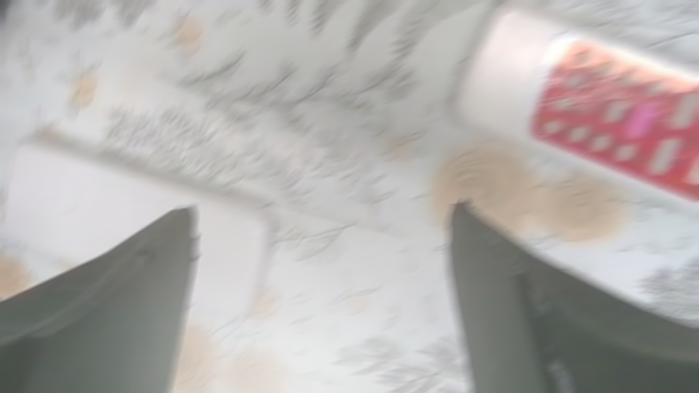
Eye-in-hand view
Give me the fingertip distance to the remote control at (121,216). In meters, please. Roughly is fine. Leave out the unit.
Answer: 0.16
